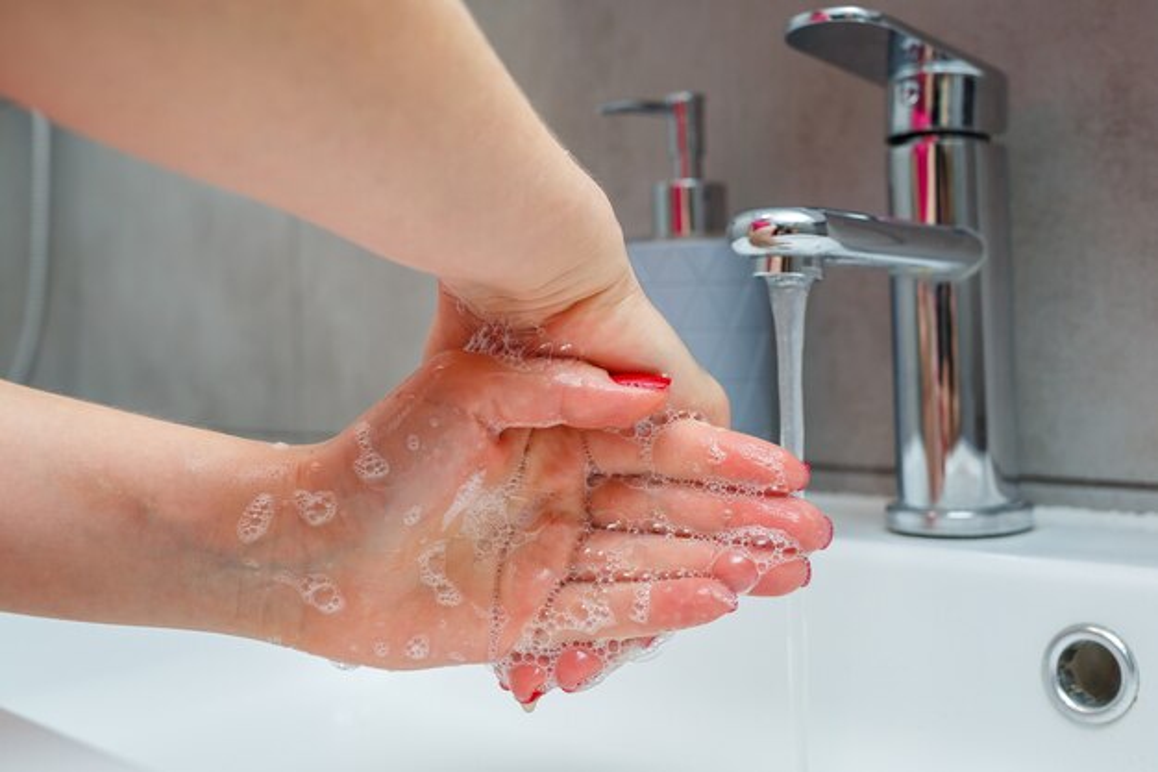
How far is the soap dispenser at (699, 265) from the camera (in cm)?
67.8
